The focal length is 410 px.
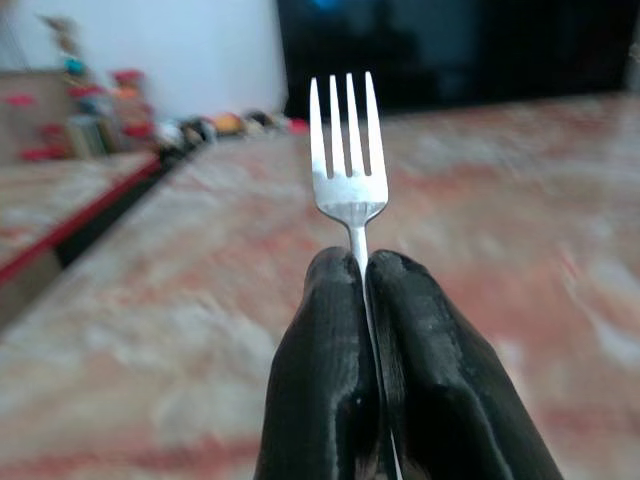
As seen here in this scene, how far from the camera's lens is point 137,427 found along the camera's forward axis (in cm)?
23.2

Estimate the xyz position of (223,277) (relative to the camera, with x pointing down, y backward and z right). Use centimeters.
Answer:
(3.8, -36.6, -8.7)

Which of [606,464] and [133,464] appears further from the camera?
[133,464]

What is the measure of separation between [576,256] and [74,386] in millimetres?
389

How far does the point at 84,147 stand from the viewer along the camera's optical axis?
1130mm

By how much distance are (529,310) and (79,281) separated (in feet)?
1.286

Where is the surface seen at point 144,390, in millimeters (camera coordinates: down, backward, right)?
(99, -256, -112)

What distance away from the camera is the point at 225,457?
0.210m

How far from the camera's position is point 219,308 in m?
0.324

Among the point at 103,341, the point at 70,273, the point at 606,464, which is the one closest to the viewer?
the point at 606,464

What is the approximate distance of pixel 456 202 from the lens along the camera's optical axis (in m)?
0.452

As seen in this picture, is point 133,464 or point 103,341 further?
point 103,341

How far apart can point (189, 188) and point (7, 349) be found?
33.8 centimetres

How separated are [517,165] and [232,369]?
0.470 m

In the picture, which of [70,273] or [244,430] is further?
[70,273]

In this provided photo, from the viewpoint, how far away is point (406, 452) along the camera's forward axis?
0.213 ft

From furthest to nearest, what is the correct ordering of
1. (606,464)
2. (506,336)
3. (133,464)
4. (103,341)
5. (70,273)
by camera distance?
1. (70,273)
2. (103,341)
3. (506,336)
4. (133,464)
5. (606,464)

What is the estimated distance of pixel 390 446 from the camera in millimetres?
70

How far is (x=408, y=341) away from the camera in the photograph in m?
0.064

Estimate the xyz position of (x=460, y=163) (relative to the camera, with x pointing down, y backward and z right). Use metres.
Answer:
(-0.102, -0.572, 0.199)

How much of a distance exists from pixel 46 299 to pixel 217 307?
0.549 ft

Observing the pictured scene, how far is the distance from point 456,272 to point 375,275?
0.883 ft

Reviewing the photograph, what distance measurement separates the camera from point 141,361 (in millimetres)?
280
